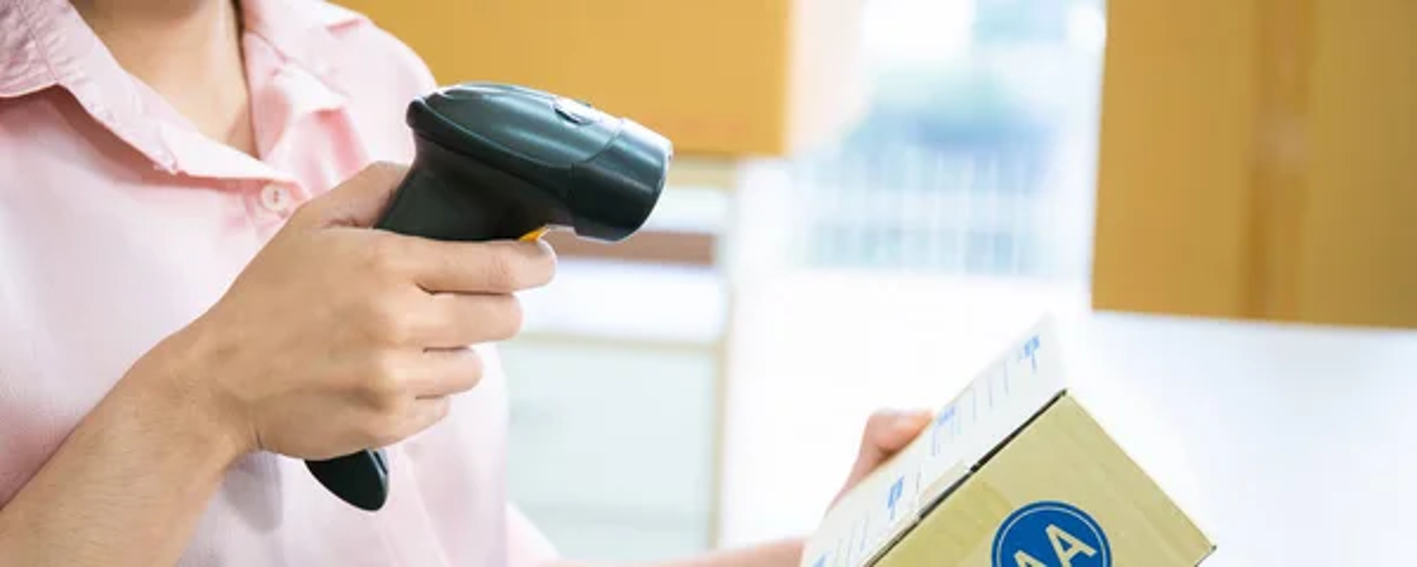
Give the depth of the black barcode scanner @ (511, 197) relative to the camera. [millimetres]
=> Estimated at 846 millimetres.
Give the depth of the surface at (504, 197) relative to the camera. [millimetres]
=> Estimated at 848 millimetres.
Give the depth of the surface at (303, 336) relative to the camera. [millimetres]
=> Estimated at 835 millimetres.
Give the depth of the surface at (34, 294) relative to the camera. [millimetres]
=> Estimated at 919 millimetres.
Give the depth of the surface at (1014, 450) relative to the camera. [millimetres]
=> Estimated at 789 millimetres.
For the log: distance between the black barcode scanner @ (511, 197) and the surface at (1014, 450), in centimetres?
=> Roughly 21.3 centimetres in a straight line.
